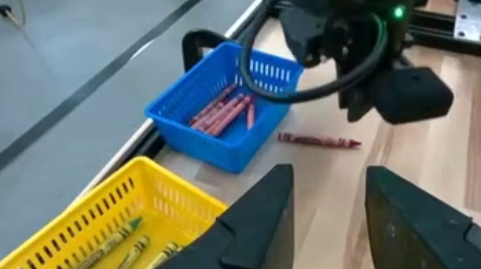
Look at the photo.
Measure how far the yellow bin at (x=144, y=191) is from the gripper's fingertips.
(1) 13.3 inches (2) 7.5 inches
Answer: 1
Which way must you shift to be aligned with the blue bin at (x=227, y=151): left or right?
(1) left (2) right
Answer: 1
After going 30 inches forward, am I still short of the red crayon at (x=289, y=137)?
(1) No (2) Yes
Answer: 1
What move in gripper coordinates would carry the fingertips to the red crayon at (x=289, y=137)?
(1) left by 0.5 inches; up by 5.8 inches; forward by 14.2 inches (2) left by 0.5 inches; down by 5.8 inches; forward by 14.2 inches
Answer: 2
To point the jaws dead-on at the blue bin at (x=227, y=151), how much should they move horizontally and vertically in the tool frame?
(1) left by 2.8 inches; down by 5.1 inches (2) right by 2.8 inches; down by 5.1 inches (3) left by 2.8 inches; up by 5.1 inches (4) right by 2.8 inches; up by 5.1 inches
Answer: 1
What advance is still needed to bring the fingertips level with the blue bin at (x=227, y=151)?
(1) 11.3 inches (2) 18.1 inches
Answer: 1
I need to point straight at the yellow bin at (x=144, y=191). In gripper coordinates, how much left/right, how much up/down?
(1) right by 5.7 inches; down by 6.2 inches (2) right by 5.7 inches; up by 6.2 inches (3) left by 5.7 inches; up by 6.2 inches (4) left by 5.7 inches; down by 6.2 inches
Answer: 4
